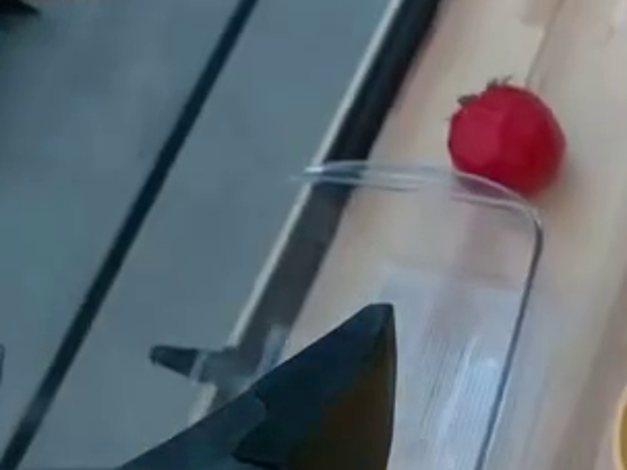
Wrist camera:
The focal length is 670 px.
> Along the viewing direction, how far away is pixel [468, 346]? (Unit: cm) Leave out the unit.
38.2
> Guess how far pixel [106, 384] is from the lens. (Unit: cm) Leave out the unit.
182.8
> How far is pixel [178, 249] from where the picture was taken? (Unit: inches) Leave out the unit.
74.2
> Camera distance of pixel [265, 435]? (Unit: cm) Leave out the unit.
6.8
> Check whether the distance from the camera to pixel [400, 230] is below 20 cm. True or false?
False
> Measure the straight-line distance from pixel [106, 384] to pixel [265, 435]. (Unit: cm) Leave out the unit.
186.2
